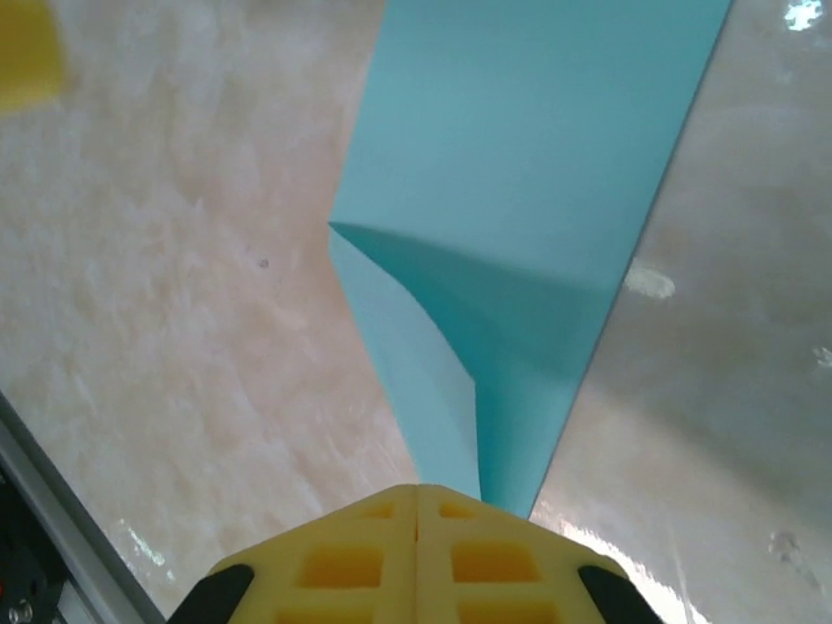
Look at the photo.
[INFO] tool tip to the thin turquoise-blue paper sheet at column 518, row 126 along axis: 3.2 inches
